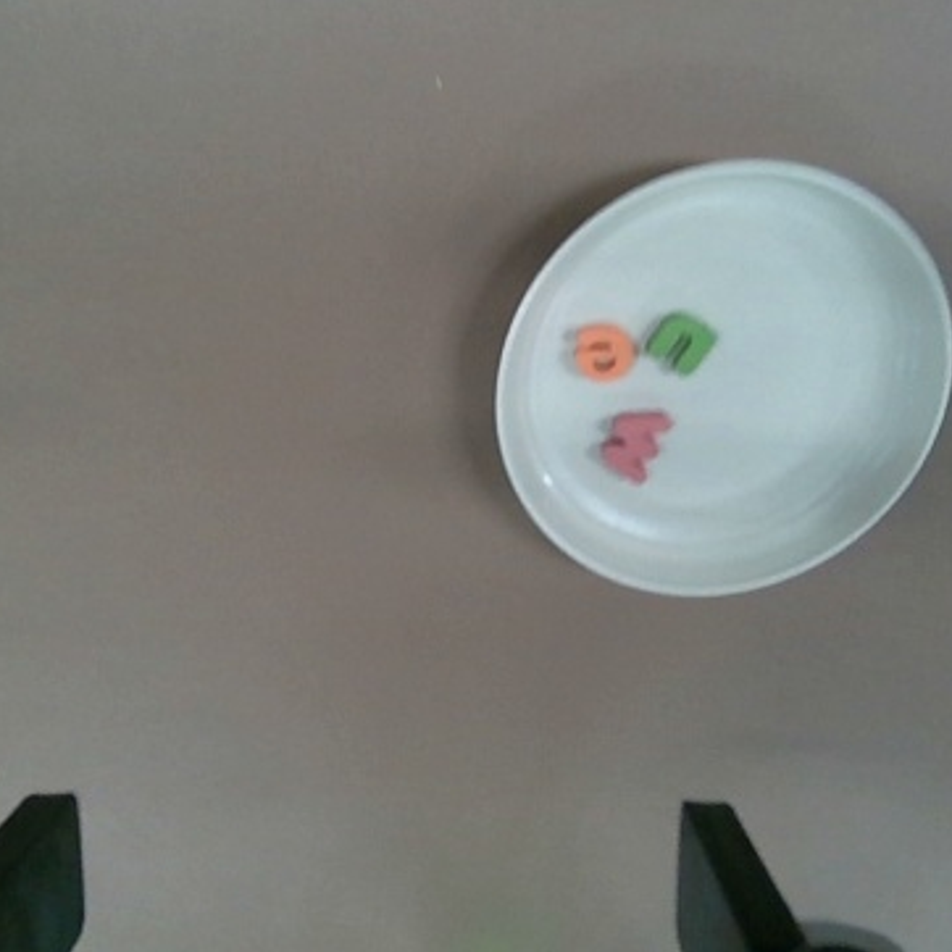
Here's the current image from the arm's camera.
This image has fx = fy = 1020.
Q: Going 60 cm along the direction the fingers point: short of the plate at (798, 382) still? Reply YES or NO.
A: NO
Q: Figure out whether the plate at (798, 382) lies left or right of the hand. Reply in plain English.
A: right
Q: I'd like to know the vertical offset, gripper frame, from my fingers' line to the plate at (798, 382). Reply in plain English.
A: Approximately 5.7 cm up.
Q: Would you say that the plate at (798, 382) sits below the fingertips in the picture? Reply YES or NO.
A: NO.
